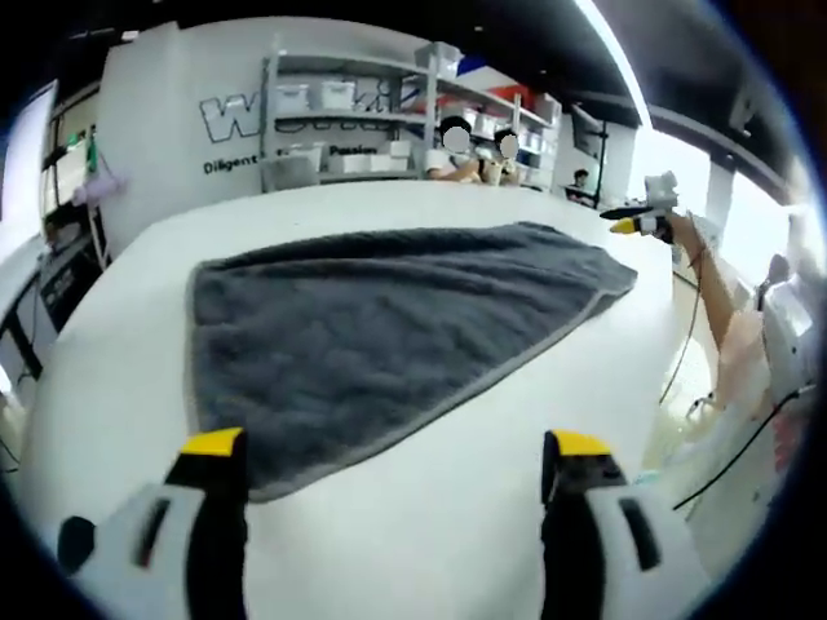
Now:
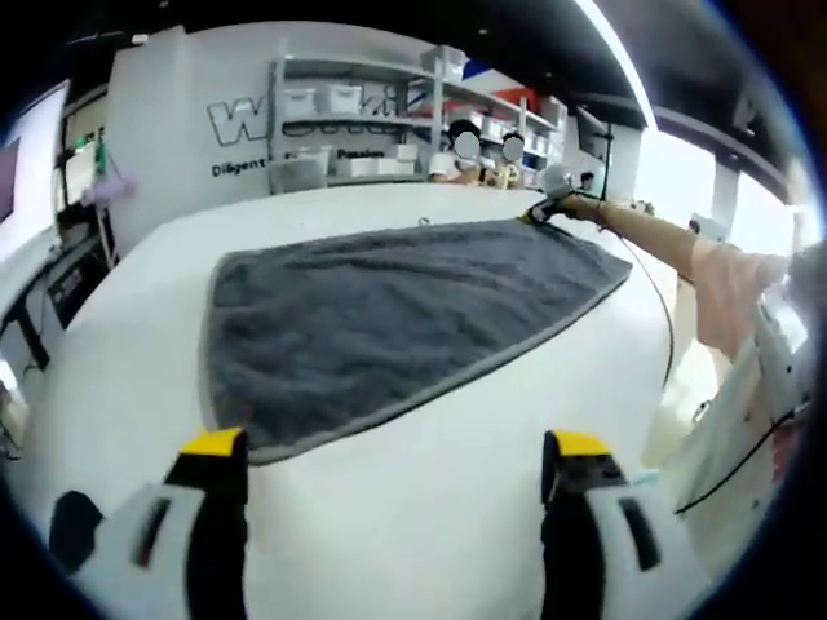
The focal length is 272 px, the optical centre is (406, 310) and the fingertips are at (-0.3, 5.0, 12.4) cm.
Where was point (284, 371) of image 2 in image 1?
[276, 398]
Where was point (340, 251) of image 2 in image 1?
[330, 255]
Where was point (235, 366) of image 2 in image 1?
[225, 392]
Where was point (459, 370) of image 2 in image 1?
[457, 390]
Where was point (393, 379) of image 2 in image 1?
[390, 405]
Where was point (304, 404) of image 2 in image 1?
[301, 439]
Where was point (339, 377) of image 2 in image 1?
[334, 405]
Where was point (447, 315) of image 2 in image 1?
[443, 330]
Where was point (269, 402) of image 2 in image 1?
[264, 437]
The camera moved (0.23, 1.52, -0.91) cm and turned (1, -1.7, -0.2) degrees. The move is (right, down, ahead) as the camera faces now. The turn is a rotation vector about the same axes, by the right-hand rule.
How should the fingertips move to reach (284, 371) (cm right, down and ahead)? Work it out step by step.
In image 1: (276, 398)
Lens distortion: too large to triangulate
Depth ≈ 15.8 cm
Right of the camera ≈ -7.8 cm
Down from the camera ≈ 3.9 cm
From the fingertips = (right, down, depth) - fingertips = (-7.8, 3.9, 15.8) - (-0.3, 5.0, 12.4) = (-7.5, -1.1, 3.4) cm
Between the fingers? no
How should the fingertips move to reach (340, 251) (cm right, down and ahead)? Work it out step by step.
In image 1: (330, 255)
Lens distortion: small
Without the rotation = (330, 255) rotated by (-1, 1.7, 0.2) degrees = (339, 260)
Disparity in y = 260 - 251 = 9 px, too small to triangulate
Depth ≈ 32.5 cm
Right of the camera ≈ -8.2 cm
Down from the camera ≈ -7.4 cm
From the fingertips = (right, down, depth) - fingertips = (-8.2, -7.4, 32.5) - (-0.3, 5.0, 12.4) = (-7.9, -12.4, 20.1) cm
Between the fingers? no
